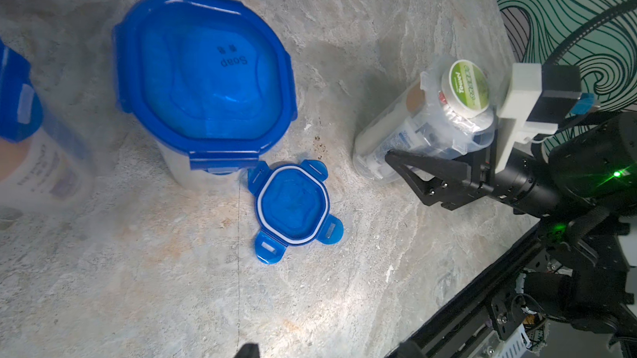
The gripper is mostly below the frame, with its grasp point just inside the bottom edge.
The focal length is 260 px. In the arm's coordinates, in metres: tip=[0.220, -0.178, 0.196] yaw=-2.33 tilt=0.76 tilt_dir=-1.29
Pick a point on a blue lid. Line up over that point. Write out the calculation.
Blue lid: at (204, 61)
Going straight down, the gripper lands at: (245, 287)
Offset right in the image ≈ -0.048 m
Offset up in the image ≈ 0.123 m
Image right, in the arm's axes = (cos(yaw), sin(yaw)) = (cos(-2.33), sin(-2.33)) = (-0.688, -0.725)
Image up, in the arm's axes = (-sin(yaw), cos(yaw)) = (0.725, -0.688)
Move = offset right · image right + offset up · image up = -0.048 · (-0.688, -0.725) + 0.123 · (0.725, -0.688) = (0.122, -0.050) m
Goal = tip + move = (0.220, -0.178) + (0.122, -0.050) = (0.342, -0.228) m
Length of the move = √(0.122² + (-0.050)²) = 0.132 m
Lined up to begin with (within 0.02 m)? 0.132 ≥ 0.02, so no
